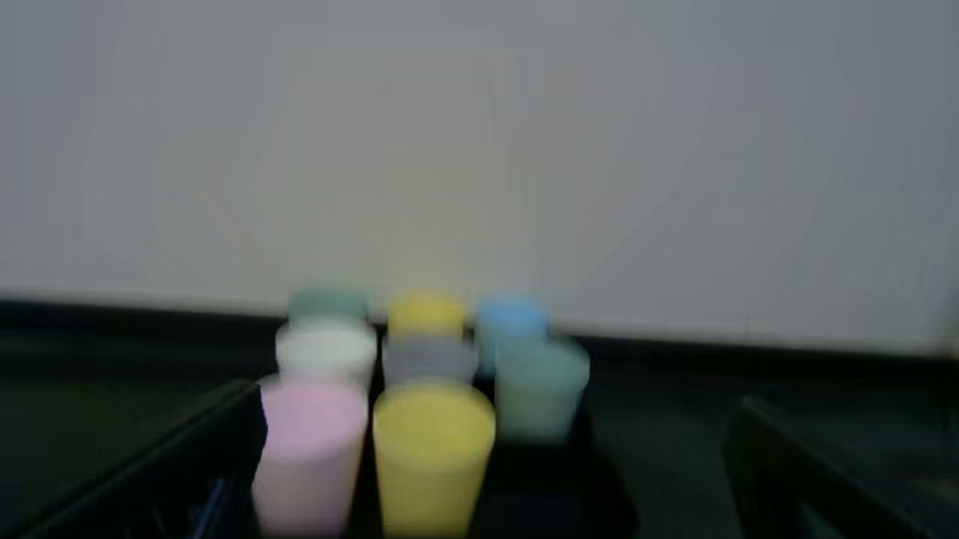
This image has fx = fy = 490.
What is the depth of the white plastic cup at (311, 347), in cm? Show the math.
Real span ≈ 7.5 cm
Opposite edges: (275, 342), (375, 357)
Span in the image = √((375 − 275)² + (357 − 342)²) = 101 px
Distance from the camera = focal length × real span / span in the image = 490 × 7.5 / 101 = 36.4 cm
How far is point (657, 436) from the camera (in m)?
0.44
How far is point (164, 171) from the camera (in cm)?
44.8
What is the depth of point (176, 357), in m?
0.48
